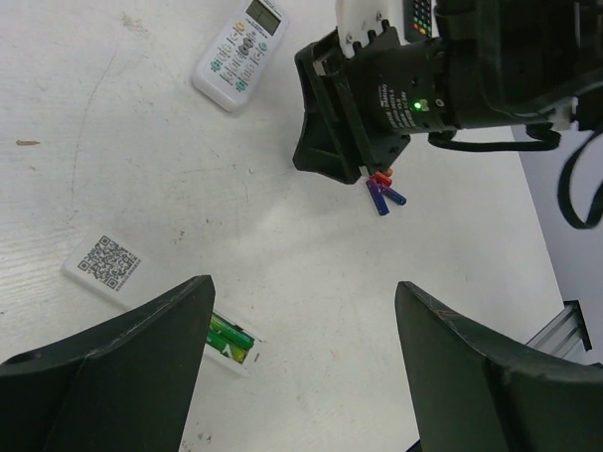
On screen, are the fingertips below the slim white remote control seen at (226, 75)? yes
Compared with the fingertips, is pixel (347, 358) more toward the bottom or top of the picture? bottom
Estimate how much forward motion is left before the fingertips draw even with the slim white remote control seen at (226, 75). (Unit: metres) 0.231 m
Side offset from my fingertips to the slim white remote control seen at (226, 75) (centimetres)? 7.4 cm to the left
